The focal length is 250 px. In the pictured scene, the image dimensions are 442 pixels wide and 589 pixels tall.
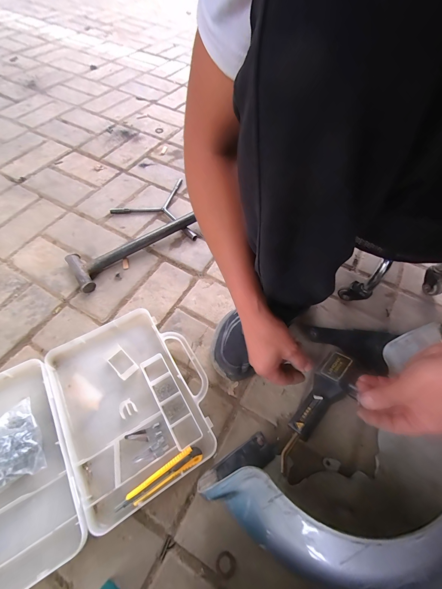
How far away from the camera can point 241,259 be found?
1.050ft

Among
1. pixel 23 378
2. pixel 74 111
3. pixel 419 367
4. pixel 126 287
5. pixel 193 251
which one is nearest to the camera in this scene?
pixel 419 367

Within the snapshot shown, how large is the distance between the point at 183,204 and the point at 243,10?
1.718 feet

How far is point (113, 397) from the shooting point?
42.8cm

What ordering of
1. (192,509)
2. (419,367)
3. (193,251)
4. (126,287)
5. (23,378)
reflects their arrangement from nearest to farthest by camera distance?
1. (419,367)
2. (192,509)
3. (23,378)
4. (126,287)
5. (193,251)

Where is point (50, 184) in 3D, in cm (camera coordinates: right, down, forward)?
(-46.8, -30.3, 69.0)

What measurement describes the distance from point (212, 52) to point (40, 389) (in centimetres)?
50.8

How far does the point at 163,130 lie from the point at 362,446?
1.038 metres

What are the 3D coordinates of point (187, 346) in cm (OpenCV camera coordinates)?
(-6.1, 9.5, 45.8)

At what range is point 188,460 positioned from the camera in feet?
1.208

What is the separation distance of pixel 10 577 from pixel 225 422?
1.043 feet

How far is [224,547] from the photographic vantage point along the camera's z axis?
1.115ft

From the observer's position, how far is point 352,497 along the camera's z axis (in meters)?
0.358

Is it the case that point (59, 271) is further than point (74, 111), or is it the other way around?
point (74, 111)

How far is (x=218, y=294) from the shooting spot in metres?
0.547

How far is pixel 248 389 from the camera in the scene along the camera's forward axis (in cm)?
44.7

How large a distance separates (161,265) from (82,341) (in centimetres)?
22.8

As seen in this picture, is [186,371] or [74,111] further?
[74,111]

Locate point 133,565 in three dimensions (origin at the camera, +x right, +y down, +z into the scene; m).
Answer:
(-0.115, 0.355, 0.329)

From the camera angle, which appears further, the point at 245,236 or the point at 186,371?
the point at 186,371

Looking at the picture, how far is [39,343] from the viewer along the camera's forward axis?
47.4 cm

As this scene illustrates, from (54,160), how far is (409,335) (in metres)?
1.001

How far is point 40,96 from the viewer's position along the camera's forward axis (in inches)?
36.33
